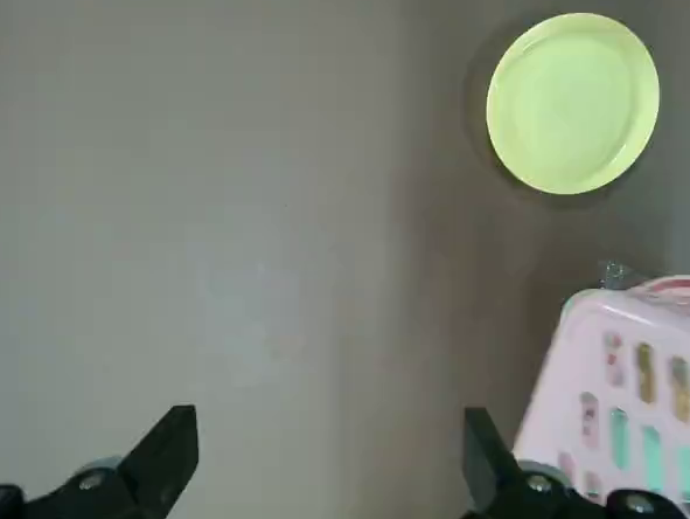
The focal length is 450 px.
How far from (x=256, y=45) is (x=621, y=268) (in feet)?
1.605

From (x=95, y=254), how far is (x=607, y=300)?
0.533m

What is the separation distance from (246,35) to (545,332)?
0.483 metres

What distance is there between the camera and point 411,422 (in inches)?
22.21

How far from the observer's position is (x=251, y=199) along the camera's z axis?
522mm

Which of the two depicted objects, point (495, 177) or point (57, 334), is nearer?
point (495, 177)

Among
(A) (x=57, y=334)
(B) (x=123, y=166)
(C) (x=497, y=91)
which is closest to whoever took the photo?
(C) (x=497, y=91)

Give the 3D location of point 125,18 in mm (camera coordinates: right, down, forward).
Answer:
(-236, -259, 493)

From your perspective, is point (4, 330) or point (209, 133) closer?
point (209, 133)

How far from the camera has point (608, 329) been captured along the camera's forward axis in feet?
1.044

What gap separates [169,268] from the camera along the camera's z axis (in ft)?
1.766

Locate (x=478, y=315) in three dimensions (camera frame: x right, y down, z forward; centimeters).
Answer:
(16.0, 6.7, 53.9)

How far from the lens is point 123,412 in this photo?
57.1 cm

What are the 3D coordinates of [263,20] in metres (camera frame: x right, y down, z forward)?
(-0.088, -0.256, 0.490)

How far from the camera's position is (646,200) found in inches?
20.12

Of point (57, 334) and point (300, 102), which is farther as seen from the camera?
point (57, 334)

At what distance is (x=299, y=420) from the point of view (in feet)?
1.860

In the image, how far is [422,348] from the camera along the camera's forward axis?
0.548 metres

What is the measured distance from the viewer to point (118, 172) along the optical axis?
0.521 m

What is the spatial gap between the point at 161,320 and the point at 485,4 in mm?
512

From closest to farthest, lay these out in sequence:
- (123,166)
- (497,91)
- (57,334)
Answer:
(497,91) < (123,166) < (57,334)

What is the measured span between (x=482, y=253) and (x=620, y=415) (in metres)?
0.259

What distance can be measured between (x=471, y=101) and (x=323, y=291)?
272 mm
